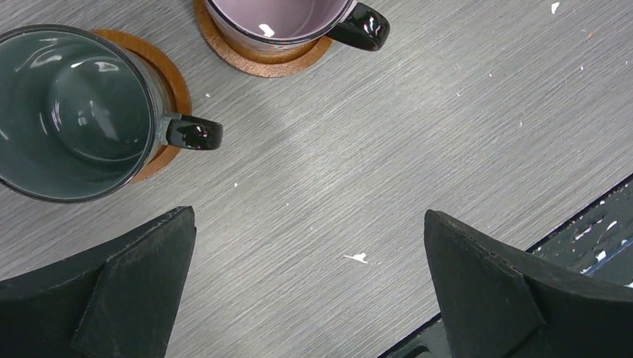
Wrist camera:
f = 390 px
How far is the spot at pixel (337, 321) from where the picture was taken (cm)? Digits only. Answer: 36.2
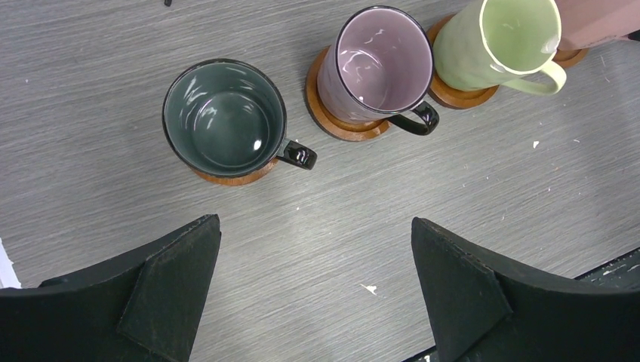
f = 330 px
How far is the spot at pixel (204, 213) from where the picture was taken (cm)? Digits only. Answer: 33.4
